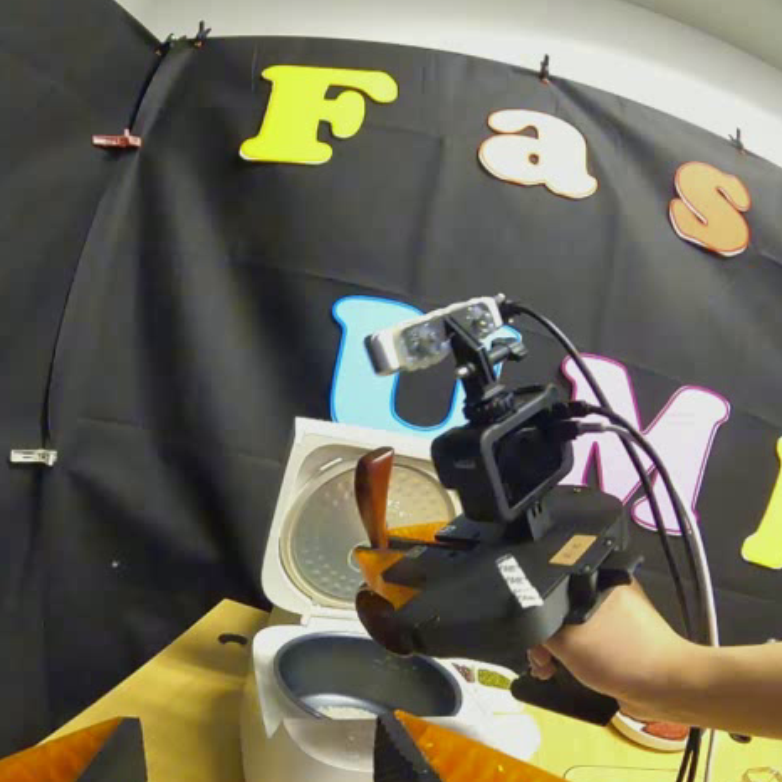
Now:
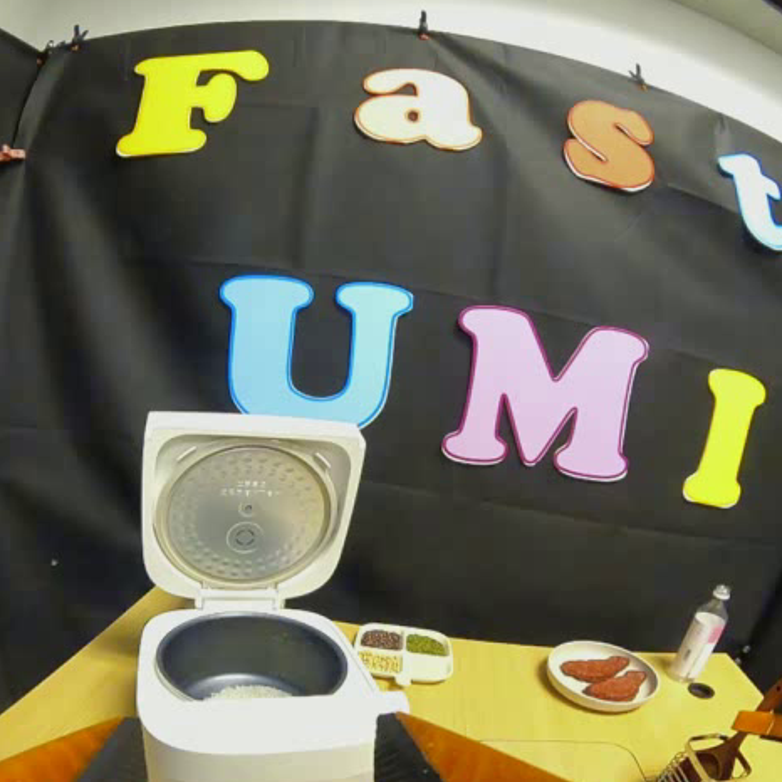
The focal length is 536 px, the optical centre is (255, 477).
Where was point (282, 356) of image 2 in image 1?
[388, 381]
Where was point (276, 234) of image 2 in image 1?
[394, 258]
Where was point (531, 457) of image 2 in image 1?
[612, 506]
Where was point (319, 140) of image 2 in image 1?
[443, 170]
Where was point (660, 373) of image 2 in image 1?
[736, 435]
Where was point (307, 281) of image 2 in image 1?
[421, 309]
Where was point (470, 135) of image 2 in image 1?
[586, 184]
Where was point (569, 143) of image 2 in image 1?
[675, 203]
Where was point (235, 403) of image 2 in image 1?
[336, 422]
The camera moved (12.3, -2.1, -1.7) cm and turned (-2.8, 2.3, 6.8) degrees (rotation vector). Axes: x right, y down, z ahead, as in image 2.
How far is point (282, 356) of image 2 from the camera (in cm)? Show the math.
In image 1: (388, 381)
Lens distortion: too large to triangulate
Depth ≈ 91.0 cm
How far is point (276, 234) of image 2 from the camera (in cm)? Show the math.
In image 1: (394, 258)
Lens distortion: too large to triangulate
Depth ≈ 86.9 cm
